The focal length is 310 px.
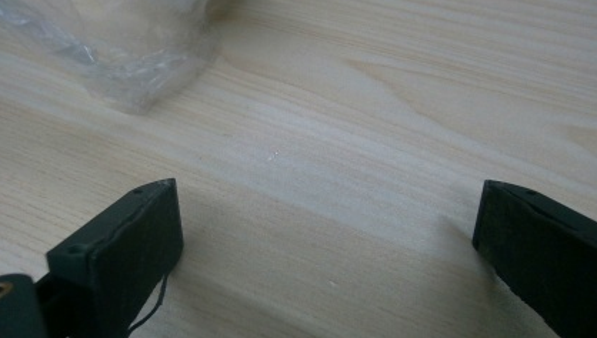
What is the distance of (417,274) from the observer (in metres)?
0.093

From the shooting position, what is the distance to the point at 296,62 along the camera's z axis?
13.4cm

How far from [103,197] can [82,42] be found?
7.8cm

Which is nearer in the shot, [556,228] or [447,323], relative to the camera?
[556,228]

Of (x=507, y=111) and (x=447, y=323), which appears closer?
(x=447, y=323)

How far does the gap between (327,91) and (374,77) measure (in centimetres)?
2.2

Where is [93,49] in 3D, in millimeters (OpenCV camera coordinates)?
(-89, -52, 134)

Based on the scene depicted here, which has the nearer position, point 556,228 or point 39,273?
point 556,228

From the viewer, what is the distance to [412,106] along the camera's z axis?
0.404 ft

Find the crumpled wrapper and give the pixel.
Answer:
(130, 56)

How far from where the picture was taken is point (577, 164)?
0.365 feet

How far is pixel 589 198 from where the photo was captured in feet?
0.345

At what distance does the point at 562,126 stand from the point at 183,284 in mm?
148

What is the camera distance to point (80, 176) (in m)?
0.108

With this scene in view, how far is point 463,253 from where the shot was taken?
0.316 ft

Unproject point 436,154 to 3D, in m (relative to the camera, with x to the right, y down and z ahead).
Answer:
(0.050, -0.005, 0.113)

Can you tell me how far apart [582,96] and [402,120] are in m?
0.077

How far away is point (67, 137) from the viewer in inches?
4.56
